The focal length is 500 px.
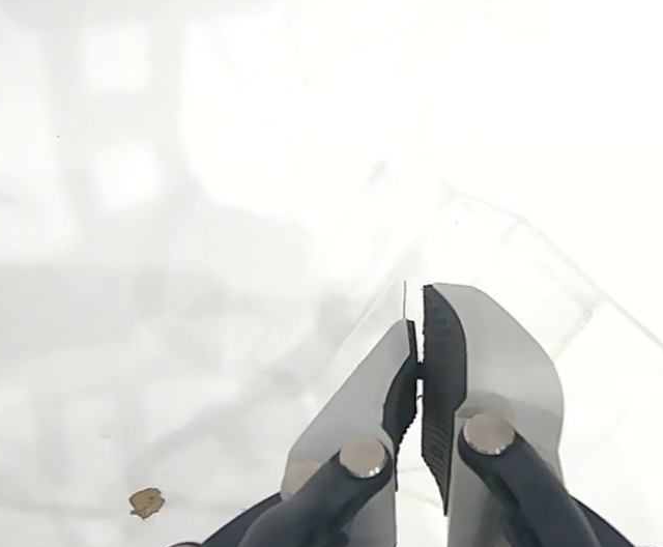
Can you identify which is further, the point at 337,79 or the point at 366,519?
the point at 337,79

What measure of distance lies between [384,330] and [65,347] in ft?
0.328

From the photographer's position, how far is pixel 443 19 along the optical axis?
0.151 meters

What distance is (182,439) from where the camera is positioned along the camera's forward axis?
0.609ft

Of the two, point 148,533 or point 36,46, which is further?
point 148,533

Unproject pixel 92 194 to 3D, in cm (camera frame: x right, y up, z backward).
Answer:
(-6.5, 2.1, -15.4)

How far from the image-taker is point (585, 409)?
220 millimetres

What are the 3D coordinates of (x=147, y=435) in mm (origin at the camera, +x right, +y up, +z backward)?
(-62, -57, -182)

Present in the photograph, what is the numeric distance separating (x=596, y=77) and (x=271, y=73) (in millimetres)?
112

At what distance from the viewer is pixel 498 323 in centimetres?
9.9

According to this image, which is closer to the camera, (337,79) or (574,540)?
(574,540)

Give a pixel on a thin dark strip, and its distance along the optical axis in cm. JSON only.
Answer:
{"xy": [404, 295], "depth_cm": 18.2}

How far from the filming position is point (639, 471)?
0.246 metres

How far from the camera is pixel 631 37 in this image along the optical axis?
161 millimetres

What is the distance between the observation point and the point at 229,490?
0.196 m

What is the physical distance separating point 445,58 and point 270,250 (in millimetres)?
83

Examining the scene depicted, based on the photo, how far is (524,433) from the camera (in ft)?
0.273

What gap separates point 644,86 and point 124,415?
0.716 ft
